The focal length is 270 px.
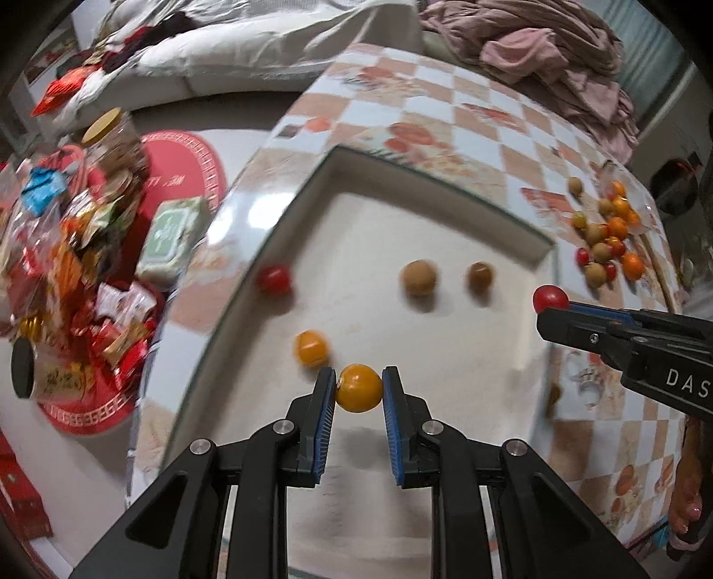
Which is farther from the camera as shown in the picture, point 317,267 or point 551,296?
point 317,267

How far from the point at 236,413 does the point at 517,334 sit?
21.5 cm

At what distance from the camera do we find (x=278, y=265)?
0.176 metres

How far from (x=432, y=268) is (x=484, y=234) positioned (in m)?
0.083

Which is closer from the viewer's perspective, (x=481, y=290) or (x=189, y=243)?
(x=481, y=290)

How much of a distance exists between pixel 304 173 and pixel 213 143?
3.643 ft

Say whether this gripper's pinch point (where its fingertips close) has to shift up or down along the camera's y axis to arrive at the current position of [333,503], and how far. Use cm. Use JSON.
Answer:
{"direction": "down", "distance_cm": 9.3}

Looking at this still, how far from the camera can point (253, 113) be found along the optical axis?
101.9cm

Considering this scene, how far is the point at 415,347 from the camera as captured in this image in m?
0.181

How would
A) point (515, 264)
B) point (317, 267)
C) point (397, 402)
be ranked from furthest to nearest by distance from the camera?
1. point (515, 264)
2. point (317, 267)
3. point (397, 402)

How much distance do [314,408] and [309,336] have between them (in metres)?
0.079

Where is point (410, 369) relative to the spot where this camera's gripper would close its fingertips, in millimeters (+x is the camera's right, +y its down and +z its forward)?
(34, 8, 45)

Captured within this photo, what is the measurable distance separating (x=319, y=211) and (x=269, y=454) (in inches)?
7.42

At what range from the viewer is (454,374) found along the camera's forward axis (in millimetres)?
177

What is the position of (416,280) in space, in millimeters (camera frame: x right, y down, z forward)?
(38, -15, 176)

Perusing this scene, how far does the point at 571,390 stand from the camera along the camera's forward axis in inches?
7.35

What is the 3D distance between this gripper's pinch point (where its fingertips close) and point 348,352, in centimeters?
4.6

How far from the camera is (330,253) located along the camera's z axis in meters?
0.199

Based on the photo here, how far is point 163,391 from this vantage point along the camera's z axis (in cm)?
15.7

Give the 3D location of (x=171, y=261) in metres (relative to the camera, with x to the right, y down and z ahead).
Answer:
(-0.269, -0.062, 0.325)

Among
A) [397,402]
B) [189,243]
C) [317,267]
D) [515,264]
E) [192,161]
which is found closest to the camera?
[397,402]

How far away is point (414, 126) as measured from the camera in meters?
0.267

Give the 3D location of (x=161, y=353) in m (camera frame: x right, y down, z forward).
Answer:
(-0.149, 0.037, 0.166)

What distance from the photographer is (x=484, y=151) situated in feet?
0.877

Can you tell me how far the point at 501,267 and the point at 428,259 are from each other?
69 millimetres

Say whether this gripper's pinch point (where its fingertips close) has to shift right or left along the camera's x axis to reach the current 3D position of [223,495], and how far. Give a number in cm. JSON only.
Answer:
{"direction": "left", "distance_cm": 3.8}
